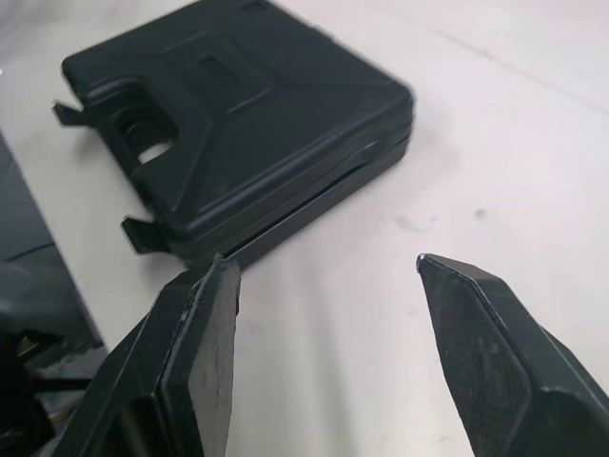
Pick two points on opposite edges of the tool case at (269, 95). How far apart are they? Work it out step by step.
Actual size ~ 16.2 cm
Endpoints: (128, 178), (346, 50)
Apparent size = sqrt((346 - 128)**2 + (178 - 50)**2) = 253 px
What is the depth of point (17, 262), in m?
0.474
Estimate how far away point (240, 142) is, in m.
0.213
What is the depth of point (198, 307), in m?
0.068
